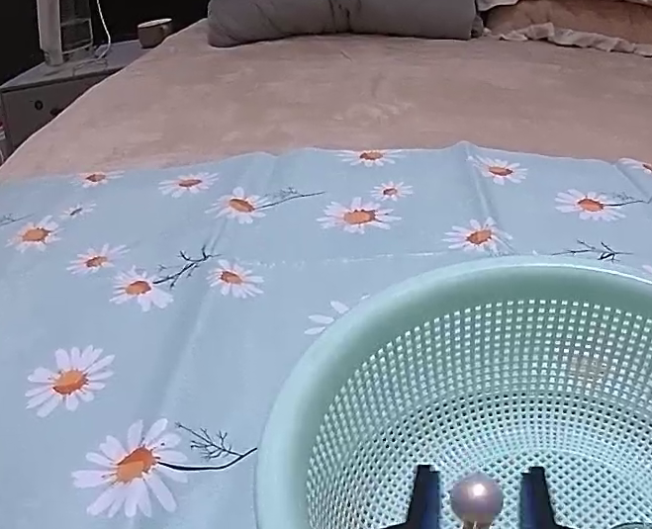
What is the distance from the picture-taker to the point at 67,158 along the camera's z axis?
27.13 inches

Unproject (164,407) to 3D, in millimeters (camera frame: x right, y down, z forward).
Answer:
(-86, 71, 305)

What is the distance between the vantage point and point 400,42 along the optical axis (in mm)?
1211

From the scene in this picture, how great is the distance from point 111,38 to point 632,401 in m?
1.77

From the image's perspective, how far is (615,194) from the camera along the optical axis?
500mm

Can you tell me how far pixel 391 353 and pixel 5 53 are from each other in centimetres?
200.5

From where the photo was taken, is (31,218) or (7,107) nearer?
(31,218)

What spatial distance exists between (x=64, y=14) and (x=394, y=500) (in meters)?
1.59

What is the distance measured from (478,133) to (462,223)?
24.6 cm

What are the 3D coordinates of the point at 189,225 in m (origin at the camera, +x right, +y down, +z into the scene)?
(-0.112, -0.032, 0.490)

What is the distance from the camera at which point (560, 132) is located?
0.67 meters

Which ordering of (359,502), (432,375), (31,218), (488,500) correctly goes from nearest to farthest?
(488,500) → (359,502) → (432,375) → (31,218)

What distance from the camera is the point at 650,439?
0.24m

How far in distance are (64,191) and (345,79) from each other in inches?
18.61

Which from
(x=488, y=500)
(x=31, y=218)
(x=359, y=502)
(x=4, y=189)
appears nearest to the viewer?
(x=488, y=500)

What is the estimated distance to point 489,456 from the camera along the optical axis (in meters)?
0.26

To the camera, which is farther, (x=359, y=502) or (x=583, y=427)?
(x=583, y=427)

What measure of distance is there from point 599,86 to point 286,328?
2.549 feet

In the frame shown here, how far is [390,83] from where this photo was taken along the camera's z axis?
87.0cm

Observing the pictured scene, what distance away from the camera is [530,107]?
0.76 m

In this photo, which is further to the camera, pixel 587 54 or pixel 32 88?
pixel 32 88

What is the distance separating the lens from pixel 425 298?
0.794 feet

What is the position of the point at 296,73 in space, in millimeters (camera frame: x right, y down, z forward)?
(-58, -306, 956)
